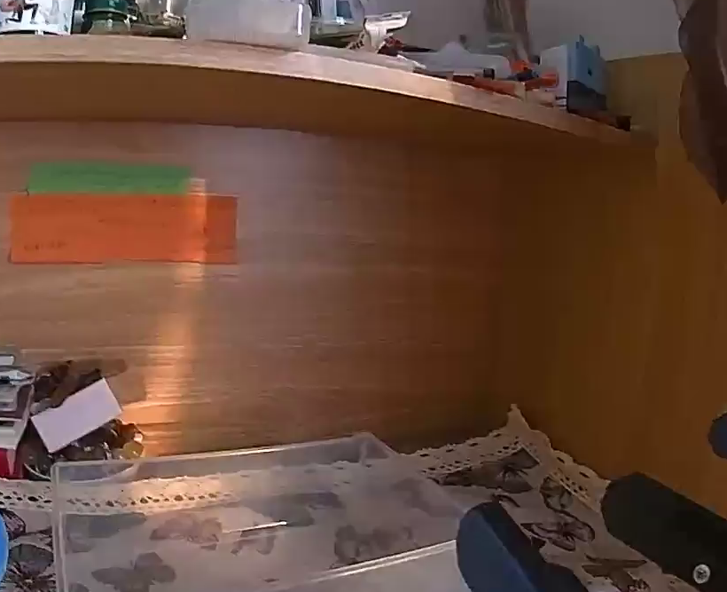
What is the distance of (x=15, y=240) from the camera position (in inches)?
15.53

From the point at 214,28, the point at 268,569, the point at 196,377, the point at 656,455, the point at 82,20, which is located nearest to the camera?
the point at 214,28

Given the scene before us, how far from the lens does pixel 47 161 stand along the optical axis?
39.6 cm

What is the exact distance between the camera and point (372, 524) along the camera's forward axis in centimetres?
42.8

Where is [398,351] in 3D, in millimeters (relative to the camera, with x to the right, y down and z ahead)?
(39, 59, 594)

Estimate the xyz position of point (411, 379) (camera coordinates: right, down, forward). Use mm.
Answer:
(56, 92, 609)

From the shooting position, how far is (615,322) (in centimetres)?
47.3

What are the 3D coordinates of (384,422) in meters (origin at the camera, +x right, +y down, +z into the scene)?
(0.026, 0.140, 0.603)

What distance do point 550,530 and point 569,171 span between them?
1.118 ft

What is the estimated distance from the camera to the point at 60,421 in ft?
1.218

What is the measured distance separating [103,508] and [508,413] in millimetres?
440

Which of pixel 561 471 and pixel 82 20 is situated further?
pixel 561 471

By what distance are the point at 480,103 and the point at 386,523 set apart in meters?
0.331

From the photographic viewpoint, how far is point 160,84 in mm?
293

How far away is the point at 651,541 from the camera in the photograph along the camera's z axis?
0.114 m

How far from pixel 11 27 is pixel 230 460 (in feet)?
1.087

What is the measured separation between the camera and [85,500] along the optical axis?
0.353m

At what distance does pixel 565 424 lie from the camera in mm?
523

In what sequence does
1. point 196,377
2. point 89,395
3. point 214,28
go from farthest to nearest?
point 196,377, point 89,395, point 214,28

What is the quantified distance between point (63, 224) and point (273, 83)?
9.55 inches

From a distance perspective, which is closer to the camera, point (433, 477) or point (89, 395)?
point (89, 395)

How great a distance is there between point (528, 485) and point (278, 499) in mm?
260
